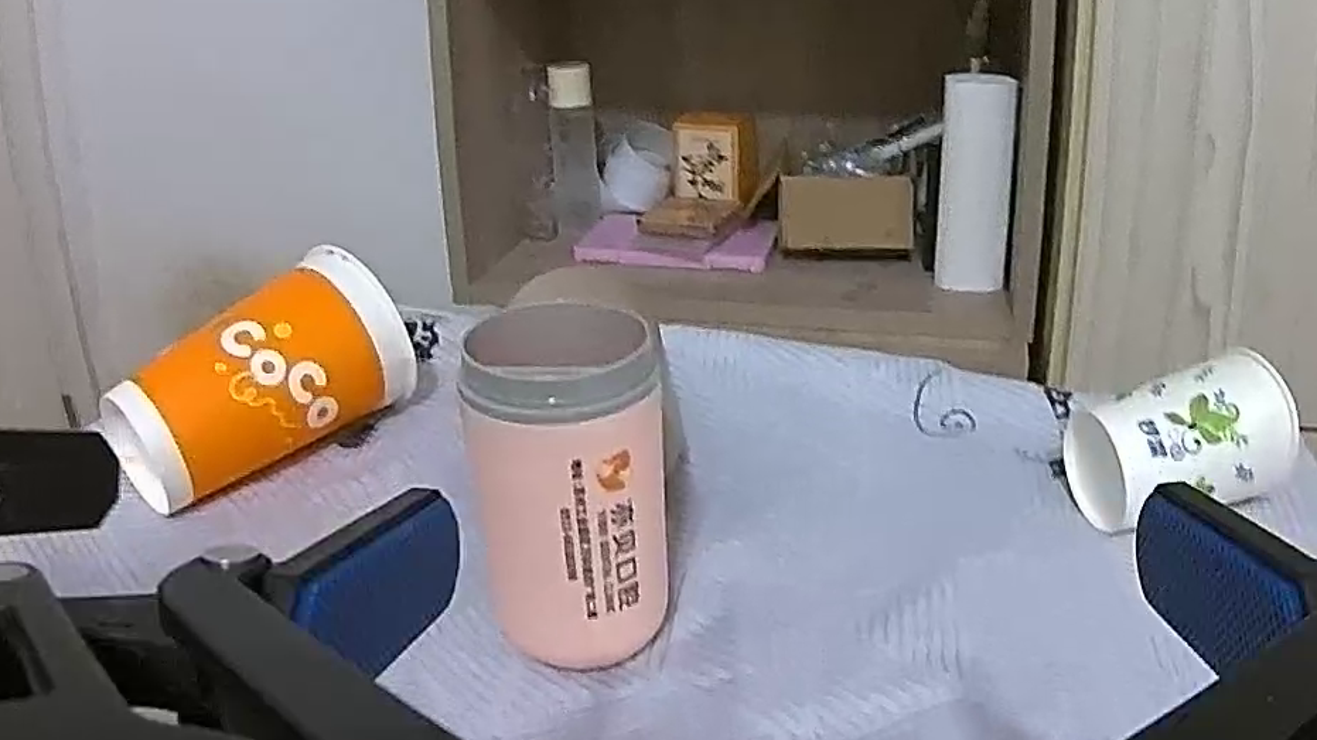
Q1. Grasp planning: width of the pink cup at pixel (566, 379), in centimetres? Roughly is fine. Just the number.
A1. 6

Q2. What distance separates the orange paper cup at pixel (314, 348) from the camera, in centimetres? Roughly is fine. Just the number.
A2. 43

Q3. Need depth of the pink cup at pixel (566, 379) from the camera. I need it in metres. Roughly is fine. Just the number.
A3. 0.29

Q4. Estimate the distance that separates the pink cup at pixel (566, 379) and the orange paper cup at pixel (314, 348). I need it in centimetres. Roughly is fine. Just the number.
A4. 21

